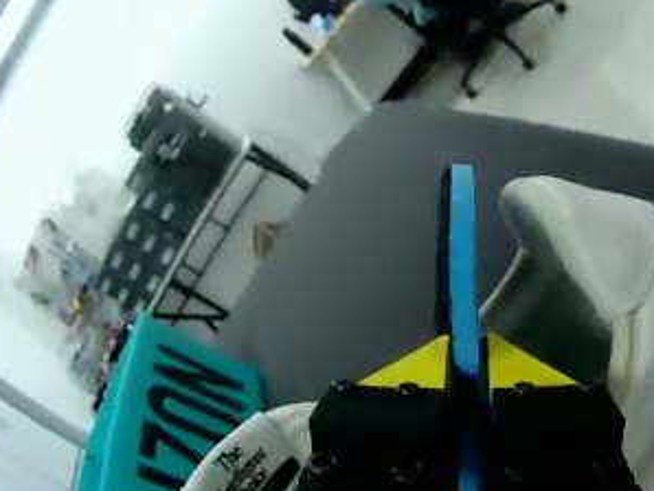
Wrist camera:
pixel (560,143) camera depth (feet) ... 1.0
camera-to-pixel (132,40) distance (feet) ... 8.4
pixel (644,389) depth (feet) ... 0.3
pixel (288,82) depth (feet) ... 9.2
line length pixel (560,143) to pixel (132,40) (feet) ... 9.6
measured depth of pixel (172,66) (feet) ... 8.8
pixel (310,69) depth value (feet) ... 9.2
